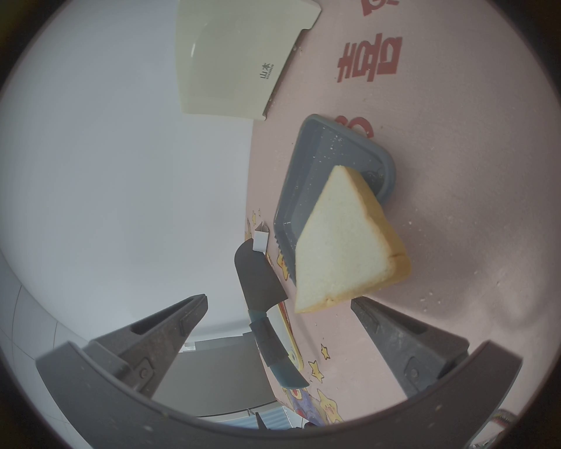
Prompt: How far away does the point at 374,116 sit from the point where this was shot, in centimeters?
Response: 7.5 cm

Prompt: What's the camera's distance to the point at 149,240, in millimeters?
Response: 438 mm

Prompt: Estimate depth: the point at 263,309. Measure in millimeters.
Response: 206 mm

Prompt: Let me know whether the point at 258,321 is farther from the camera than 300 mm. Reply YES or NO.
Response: NO

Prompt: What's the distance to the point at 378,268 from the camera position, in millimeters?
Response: 52 mm

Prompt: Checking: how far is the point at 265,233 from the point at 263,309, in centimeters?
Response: 13.1 cm

